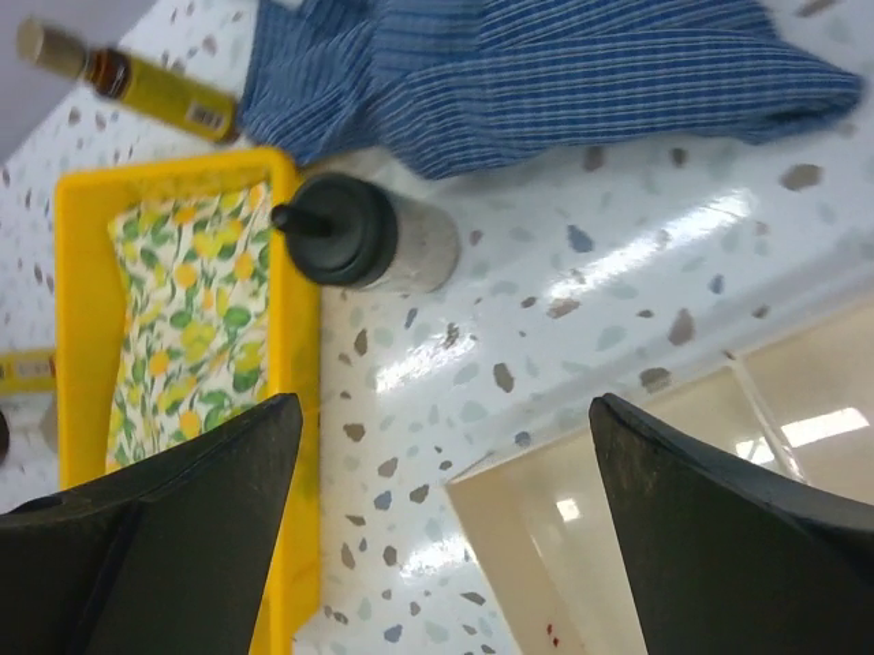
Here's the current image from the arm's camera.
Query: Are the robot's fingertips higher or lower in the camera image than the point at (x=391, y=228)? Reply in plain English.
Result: In the camera image, the robot's fingertips appear lower than the point at (x=391, y=228).
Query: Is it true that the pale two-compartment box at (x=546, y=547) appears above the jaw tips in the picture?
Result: No.
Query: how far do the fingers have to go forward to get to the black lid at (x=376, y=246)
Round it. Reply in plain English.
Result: Along the tool axis, the black lid at (x=376, y=246) sits beyond the tool tip by 13 centimeters.
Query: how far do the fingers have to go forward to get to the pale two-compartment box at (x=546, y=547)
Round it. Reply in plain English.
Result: Along the tool axis, the pale two-compartment box at (x=546, y=547) sits beyond the tool tip by 4 centimeters.
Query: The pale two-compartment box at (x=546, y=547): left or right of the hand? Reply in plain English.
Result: Horizontally, the pale two-compartment box at (x=546, y=547) is offset from the gripper to the right.
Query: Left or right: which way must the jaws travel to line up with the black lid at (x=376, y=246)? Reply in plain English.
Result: Horizontally, the black lid at (x=376, y=246) is offset from the gripper to the left.
